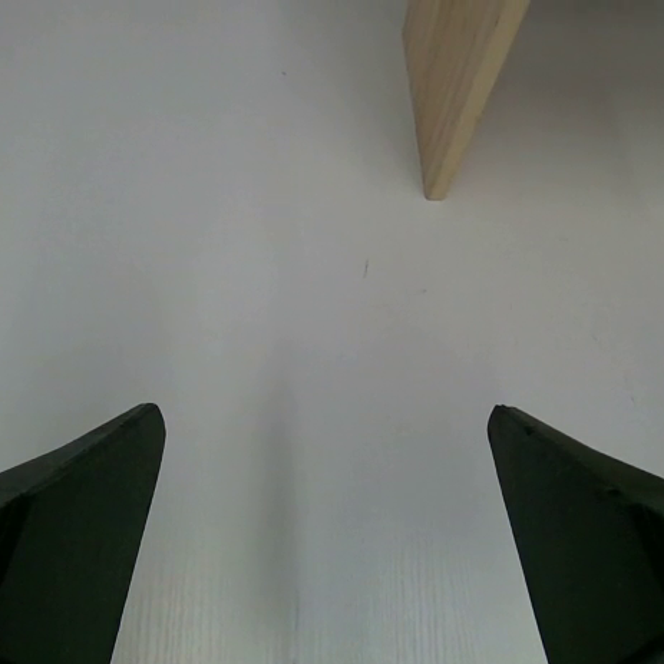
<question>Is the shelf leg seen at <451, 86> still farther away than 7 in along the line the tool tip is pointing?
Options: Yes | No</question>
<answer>Yes</answer>
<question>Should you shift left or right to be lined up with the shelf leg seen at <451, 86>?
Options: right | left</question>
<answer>right</answer>
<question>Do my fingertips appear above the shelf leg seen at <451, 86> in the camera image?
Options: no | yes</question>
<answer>no</answer>
